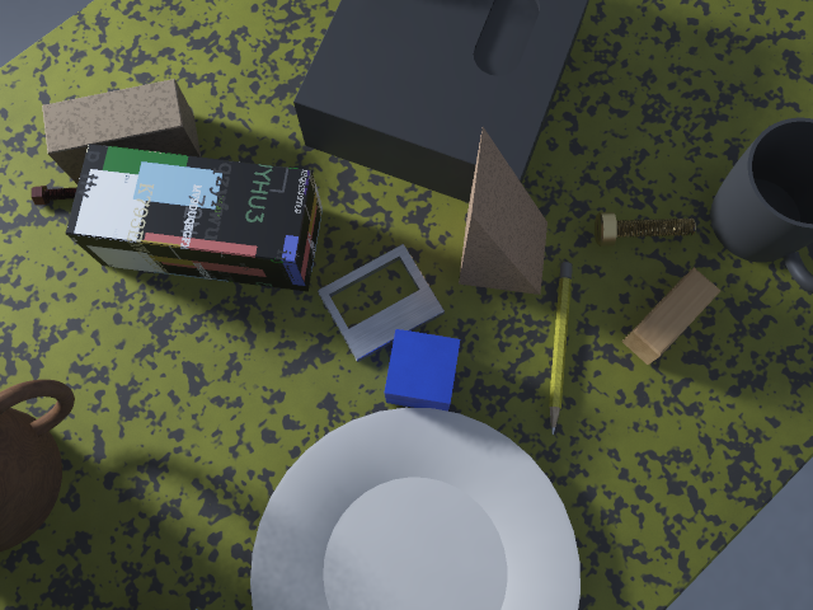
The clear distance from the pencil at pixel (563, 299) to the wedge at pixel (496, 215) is 0.012 metres.
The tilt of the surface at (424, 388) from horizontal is 0 deg.
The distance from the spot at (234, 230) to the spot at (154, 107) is 0.111 metres.
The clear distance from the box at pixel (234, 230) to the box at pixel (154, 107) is 0.007 metres.
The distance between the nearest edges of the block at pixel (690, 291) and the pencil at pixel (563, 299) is 0.037 metres.
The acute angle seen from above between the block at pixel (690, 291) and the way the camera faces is 46 deg.
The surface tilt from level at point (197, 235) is 0 deg.
